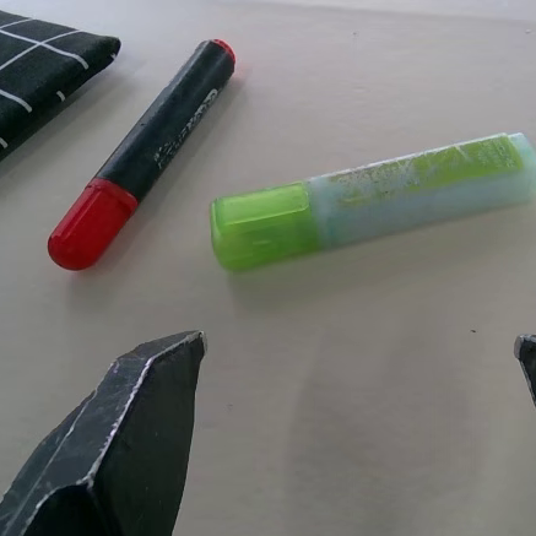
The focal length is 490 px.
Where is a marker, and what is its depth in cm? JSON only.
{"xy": [119, 187], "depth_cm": 17.2}
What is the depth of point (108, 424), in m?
0.062
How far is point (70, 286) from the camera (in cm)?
16.6
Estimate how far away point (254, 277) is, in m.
0.162
